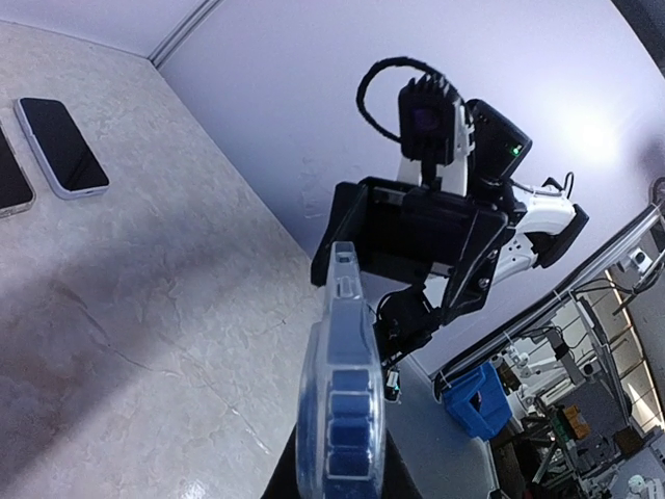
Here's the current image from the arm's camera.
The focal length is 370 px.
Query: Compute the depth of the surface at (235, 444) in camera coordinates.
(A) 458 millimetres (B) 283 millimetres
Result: B
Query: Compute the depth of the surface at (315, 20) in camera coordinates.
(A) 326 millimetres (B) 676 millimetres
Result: B
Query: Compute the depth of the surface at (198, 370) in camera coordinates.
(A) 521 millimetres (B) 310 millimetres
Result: B
